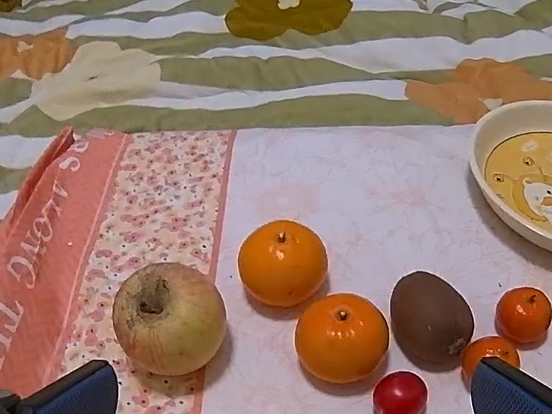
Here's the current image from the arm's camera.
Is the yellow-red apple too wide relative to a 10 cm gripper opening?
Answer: Nope.
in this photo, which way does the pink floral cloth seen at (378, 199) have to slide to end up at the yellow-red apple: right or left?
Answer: left
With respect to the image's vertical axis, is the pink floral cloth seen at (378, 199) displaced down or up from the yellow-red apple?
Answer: up
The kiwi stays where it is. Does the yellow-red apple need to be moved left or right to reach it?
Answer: right
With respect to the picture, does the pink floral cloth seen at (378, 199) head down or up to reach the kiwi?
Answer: down
